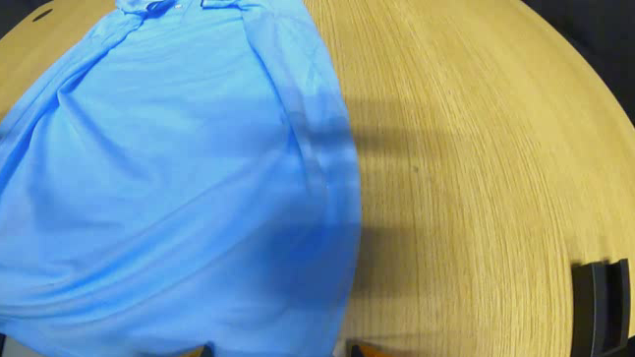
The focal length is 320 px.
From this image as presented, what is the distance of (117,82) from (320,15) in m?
0.19

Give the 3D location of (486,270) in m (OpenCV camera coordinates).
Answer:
(0.089, 0.050, 0.141)

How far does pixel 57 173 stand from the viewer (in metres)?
0.15

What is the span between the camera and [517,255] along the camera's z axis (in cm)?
14.6

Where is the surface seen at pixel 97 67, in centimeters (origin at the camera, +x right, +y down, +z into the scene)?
(-18.6, -12.1, 21.4)

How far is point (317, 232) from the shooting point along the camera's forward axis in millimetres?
142

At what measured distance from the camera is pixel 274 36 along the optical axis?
22.0 centimetres

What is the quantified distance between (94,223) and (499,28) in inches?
17.37

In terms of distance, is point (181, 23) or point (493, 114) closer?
point (493, 114)

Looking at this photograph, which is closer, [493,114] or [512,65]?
[493,114]

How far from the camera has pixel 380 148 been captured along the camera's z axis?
17.6cm

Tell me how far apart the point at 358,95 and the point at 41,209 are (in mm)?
219

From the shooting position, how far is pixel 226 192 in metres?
0.15

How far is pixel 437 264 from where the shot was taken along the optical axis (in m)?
0.14

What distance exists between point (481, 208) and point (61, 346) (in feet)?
0.81

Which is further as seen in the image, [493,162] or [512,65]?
[512,65]

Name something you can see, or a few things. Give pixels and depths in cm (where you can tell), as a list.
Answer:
- dark bracket (598,309)
- table (511,153): 18.2 cm
- shirt (166,174): 15.6 cm

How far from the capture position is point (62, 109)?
0.598 ft
